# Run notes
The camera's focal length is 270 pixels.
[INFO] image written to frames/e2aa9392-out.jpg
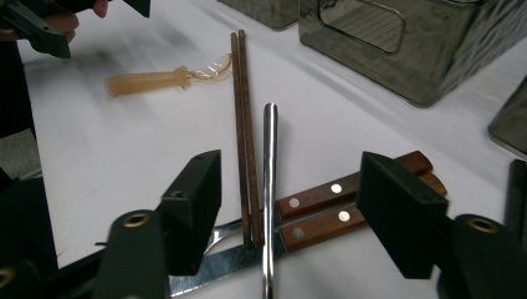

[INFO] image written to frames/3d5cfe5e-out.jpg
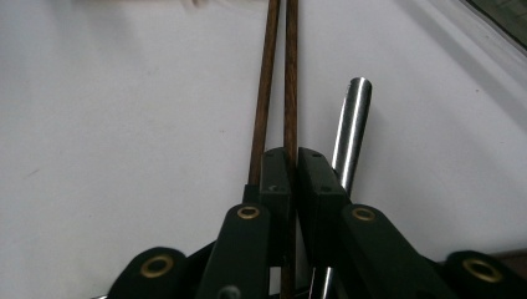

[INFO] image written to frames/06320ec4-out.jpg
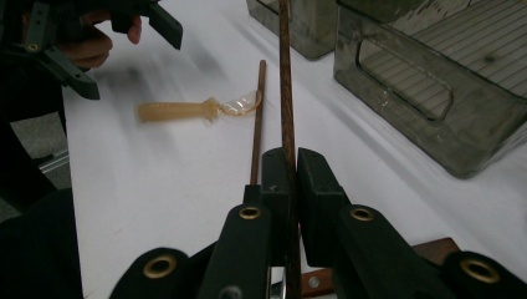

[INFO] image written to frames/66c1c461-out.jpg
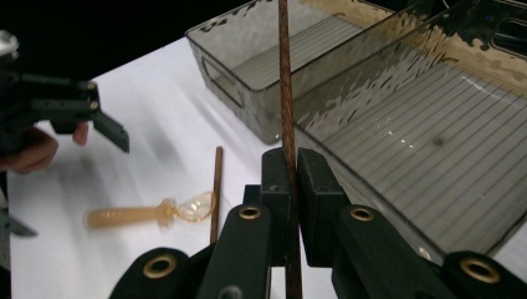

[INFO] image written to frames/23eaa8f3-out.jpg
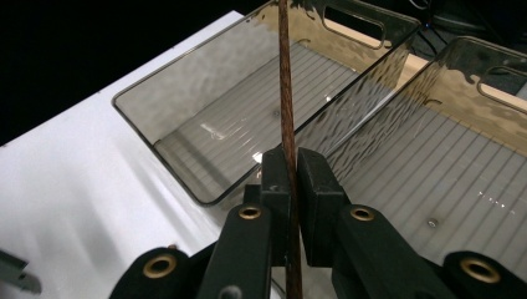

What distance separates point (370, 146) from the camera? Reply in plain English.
Around 0.239m.

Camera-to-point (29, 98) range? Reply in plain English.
Approximately 0.412m.

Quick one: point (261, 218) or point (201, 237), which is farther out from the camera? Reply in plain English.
It would be point (201, 237).

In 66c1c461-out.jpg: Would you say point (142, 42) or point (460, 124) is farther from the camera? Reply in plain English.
Point (142, 42) is farther.

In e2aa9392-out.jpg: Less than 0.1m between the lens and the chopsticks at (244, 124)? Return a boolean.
false

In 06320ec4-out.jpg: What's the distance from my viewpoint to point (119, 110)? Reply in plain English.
The camera is 0.293m from point (119, 110).

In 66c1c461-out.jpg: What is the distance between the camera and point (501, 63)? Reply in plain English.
It's about 0.290m away.

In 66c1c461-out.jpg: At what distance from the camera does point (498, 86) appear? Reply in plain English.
I'd say 0.293m.

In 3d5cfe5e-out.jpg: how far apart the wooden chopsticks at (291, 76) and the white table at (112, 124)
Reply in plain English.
Best guess: 0.090m.

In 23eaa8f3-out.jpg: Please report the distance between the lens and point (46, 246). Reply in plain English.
I'd say 0.254m.

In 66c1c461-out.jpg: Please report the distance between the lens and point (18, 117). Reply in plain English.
0.217m.

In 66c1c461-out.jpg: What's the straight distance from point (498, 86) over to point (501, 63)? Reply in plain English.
Around 0.024m, point to point.

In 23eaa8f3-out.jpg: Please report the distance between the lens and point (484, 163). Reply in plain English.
Maybe 0.242m.

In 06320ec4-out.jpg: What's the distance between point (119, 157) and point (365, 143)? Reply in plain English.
About 0.221m apart.

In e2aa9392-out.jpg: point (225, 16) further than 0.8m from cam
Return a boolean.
false

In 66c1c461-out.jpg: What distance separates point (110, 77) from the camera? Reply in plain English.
Its depth is about 0.420m.

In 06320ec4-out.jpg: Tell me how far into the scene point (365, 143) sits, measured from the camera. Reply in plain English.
It's 0.219m away.

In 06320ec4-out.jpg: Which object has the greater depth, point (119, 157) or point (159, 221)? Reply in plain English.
I'd go with point (119, 157).

